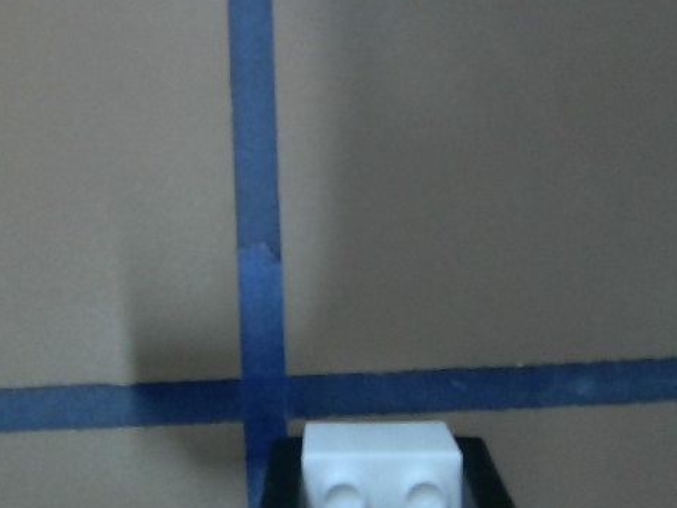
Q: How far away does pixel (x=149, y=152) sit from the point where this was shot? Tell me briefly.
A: Relative to the camera, pixel (x=149, y=152) sits at a depth of 0.156 metres.
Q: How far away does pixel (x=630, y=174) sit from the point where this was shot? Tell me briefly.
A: Relative to the camera, pixel (x=630, y=174) sits at a depth of 0.158 metres.
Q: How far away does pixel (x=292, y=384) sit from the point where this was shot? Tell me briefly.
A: Relative to the camera, pixel (x=292, y=384) sits at a depth of 0.162 metres.
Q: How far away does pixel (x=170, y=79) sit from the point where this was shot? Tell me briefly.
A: Relative to the camera, pixel (x=170, y=79) sits at a depth of 0.154 metres.
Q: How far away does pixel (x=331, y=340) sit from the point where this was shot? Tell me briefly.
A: Relative to the camera, pixel (x=331, y=340) sits at a depth of 0.161 metres.
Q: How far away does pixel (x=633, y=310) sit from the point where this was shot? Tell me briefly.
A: Relative to the camera, pixel (x=633, y=310) sits at a depth of 0.161 metres.
